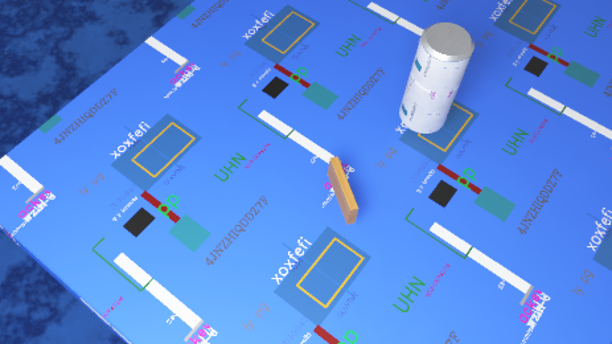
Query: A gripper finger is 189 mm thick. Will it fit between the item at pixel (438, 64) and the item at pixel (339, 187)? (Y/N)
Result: N
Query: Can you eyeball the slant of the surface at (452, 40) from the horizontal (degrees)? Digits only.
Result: 0
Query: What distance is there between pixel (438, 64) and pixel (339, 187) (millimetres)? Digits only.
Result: 160
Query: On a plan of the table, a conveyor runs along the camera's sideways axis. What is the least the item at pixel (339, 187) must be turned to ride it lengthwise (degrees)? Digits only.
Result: 73
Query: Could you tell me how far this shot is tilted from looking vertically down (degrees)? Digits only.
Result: 31
